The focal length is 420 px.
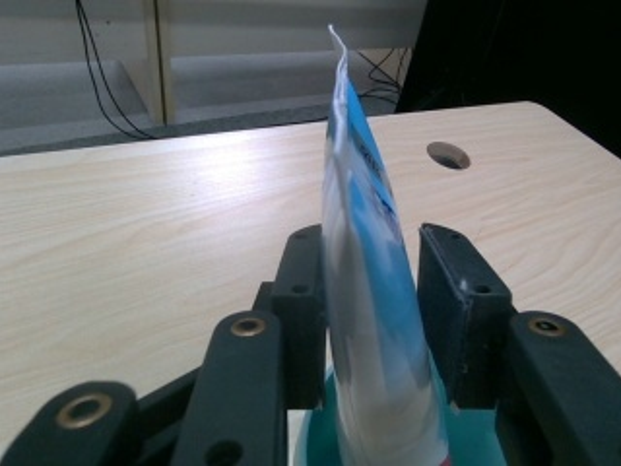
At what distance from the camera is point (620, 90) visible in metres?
0.98

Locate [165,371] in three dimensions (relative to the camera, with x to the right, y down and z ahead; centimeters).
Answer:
(-7.9, 7.6, 23.4)

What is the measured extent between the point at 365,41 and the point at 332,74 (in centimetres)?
30.4

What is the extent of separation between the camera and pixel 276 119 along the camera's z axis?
1.65 metres

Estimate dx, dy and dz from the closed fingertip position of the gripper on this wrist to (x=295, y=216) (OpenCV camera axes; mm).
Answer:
(-27, -21, 226)

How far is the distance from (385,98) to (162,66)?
3.446 ft

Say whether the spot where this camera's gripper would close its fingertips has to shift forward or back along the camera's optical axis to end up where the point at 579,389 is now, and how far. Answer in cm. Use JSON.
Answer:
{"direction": "back", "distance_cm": 5.9}

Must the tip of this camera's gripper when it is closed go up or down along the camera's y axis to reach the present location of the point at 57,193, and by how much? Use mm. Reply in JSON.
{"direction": "up", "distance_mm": 36}

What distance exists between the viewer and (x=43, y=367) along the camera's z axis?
0.740 feet

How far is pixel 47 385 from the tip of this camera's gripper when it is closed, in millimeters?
197

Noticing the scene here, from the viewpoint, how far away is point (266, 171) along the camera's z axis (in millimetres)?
371

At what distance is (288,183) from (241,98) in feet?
4.71

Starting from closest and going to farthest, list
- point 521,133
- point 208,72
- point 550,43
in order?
1. point 521,133
2. point 550,43
3. point 208,72

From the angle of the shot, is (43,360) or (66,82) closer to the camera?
(43,360)

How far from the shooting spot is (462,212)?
381 mm

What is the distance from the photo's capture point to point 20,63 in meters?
1.14

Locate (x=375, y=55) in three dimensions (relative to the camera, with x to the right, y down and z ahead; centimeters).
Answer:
(32.7, -89.1, 209.3)

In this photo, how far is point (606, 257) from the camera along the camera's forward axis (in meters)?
0.37

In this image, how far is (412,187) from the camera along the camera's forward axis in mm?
394

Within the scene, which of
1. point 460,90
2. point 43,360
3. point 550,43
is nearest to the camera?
point 43,360

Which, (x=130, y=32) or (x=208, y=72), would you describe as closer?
(x=130, y=32)

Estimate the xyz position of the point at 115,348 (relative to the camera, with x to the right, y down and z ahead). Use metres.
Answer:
(-0.108, 0.064, 0.239)

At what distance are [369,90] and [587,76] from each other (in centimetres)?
108.2

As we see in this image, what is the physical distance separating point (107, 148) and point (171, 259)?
133 mm

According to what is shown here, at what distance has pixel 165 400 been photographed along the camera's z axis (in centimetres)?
6.4

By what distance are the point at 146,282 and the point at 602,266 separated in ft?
1.23

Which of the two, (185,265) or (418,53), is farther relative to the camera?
(418,53)
